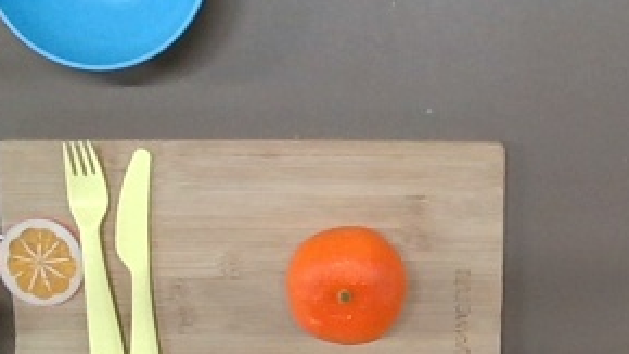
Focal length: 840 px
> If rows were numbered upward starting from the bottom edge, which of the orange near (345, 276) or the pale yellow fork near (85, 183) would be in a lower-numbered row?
The orange.
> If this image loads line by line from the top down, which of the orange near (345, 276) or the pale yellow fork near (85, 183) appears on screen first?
The pale yellow fork.
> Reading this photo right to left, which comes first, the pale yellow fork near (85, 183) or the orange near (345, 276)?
The orange.
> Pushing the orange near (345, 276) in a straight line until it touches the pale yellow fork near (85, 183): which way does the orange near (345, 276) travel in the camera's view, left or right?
Left.
